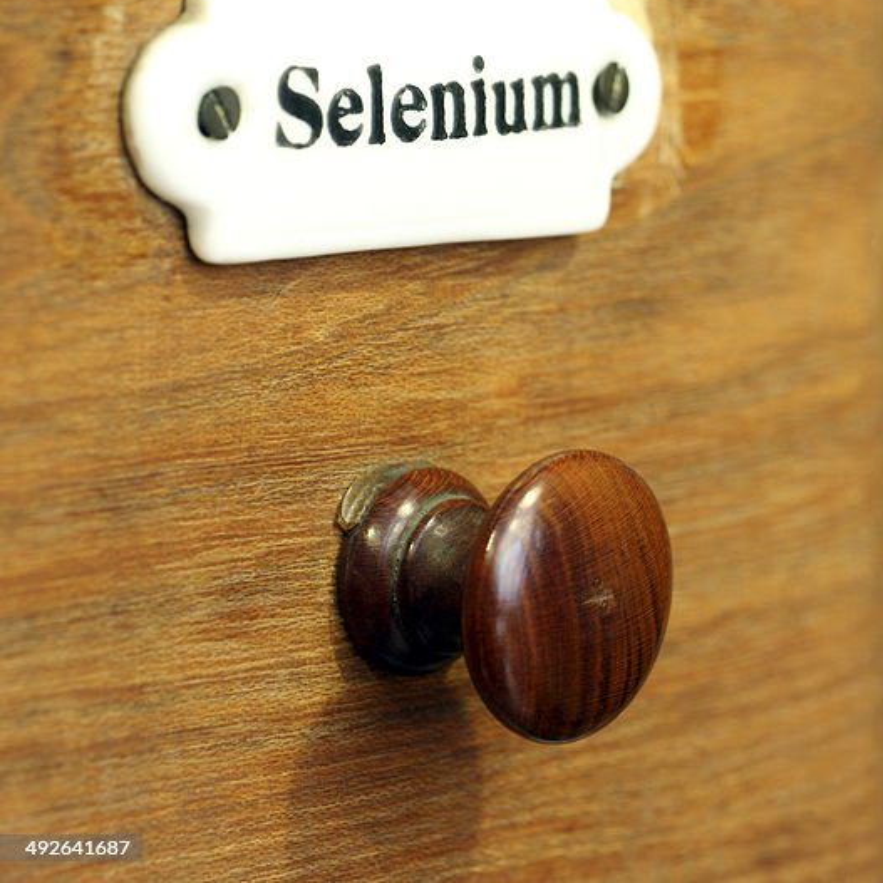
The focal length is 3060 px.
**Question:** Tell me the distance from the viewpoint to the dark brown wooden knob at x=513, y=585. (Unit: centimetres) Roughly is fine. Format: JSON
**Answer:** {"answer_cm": 28}

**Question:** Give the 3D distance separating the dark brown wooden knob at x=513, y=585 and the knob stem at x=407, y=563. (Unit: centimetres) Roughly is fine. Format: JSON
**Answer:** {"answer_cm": 2}

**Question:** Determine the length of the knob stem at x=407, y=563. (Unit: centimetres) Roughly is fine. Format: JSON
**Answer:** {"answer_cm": 2}

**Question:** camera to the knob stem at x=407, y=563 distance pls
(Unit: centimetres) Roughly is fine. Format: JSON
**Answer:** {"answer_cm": 29}

